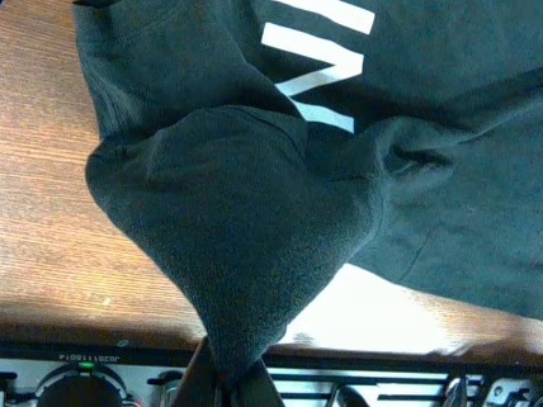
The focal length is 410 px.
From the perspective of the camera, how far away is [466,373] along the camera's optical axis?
43.8cm

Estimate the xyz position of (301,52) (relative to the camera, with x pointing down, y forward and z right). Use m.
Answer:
(-0.110, 0.305, 0.021)

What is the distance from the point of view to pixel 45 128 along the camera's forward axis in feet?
0.865

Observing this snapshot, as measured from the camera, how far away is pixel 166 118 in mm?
275

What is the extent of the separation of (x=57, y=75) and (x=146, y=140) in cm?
7.1

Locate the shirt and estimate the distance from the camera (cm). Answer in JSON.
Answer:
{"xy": [484, 132], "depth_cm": 36.8}

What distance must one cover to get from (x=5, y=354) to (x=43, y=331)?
0.102ft

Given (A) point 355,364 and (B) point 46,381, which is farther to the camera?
(A) point 355,364

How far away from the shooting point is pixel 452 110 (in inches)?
14.17

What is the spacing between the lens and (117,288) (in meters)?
0.312

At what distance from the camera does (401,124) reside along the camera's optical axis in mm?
342

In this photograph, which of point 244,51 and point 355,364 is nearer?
point 244,51

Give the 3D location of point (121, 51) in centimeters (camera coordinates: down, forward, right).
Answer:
(-9.9, 25.9, -9.8)

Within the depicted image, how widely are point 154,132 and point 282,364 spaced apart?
231 mm

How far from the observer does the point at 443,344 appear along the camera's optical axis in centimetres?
44.2

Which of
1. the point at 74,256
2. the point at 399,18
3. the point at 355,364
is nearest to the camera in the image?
the point at 74,256

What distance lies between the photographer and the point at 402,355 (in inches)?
16.89

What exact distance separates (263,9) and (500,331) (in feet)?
1.344
